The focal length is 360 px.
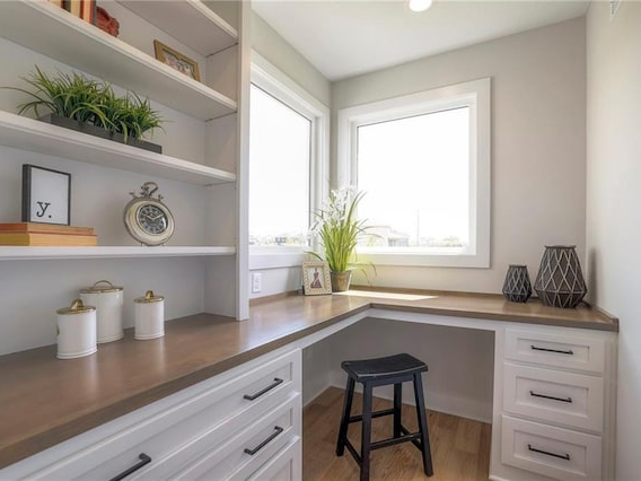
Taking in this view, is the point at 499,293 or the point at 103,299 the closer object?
the point at 103,299

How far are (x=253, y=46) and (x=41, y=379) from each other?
1818 millimetres

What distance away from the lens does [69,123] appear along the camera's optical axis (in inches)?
42.2

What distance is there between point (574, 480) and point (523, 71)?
2.15 metres

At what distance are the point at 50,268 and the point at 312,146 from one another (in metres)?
1.86

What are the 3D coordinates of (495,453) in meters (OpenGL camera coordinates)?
(0.83, -1.00, -1.66)

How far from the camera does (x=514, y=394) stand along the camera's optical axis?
5.31ft

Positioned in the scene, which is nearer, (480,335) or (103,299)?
(103,299)

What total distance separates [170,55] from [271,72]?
2.57ft

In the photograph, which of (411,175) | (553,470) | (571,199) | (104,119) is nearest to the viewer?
(104,119)

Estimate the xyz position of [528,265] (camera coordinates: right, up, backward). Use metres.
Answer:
(1.24, -0.15, -2.10)

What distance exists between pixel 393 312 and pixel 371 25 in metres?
1.64

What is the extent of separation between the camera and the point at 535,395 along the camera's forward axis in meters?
1.58

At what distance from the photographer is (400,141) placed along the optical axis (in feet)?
8.53

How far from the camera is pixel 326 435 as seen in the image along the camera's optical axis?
2.05 meters

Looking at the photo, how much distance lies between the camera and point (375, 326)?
2.56m

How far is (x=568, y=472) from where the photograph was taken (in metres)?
1.52

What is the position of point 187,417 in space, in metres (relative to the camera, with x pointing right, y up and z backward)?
(-0.35, -0.47, -0.96)

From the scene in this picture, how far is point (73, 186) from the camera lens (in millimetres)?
1252

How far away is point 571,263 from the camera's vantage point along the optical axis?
1.76 metres

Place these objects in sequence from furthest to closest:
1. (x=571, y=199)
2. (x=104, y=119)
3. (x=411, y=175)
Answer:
(x=411, y=175) > (x=571, y=199) > (x=104, y=119)

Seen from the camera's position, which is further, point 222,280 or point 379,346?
point 379,346

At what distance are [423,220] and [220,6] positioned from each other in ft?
5.67
